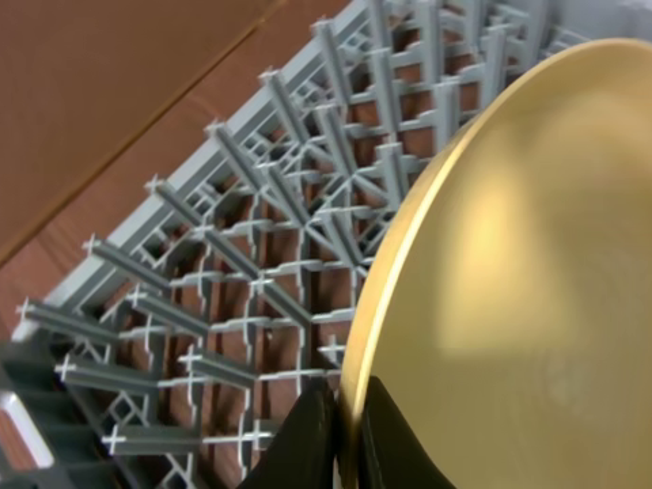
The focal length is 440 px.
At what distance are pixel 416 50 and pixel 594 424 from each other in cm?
30.8

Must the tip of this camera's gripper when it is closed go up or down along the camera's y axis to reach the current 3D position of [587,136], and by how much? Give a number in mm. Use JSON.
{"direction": "up", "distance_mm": 68}

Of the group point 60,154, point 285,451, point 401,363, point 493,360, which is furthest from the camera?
point 60,154

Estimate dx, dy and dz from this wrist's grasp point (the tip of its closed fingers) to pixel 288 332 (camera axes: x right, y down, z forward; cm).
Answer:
(-2.8, 2.8, 21.9)

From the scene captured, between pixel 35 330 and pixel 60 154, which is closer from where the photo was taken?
pixel 35 330

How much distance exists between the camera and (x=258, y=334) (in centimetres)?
31.7

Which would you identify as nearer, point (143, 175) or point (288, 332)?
point (288, 332)

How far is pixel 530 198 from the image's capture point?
133mm

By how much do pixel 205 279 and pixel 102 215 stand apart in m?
0.153

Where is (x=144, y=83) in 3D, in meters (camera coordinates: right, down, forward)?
(-0.171, -0.151, 0.417)

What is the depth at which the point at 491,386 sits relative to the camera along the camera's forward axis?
0.134 metres

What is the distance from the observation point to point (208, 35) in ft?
1.428

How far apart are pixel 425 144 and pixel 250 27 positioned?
24.6 centimetres

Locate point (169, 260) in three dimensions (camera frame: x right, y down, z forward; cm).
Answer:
(-12.2, 1.2, 34.7)

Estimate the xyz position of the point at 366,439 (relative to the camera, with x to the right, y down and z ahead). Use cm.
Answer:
(0.6, 3.0, 6.7)

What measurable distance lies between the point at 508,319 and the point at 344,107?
0.272m

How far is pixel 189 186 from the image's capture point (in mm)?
361

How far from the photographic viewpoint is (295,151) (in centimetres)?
36.0

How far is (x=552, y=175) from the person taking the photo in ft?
0.445

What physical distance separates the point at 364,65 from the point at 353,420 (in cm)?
36.1

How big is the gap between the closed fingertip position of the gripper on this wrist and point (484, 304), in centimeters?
5.9

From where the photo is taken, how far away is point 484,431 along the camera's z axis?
0.435ft

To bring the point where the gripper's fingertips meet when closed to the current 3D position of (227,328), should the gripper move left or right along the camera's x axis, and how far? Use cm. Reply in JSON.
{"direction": "left", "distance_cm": 7.0}

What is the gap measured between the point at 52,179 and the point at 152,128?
0.103 metres

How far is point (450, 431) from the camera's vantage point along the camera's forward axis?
0.406ft

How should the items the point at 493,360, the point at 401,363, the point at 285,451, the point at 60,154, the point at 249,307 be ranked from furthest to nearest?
the point at 60,154 > the point at 249,307 > the point at 493,360 > the point at 401,363 > the point at 285,451

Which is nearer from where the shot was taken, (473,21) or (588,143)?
(588,143)
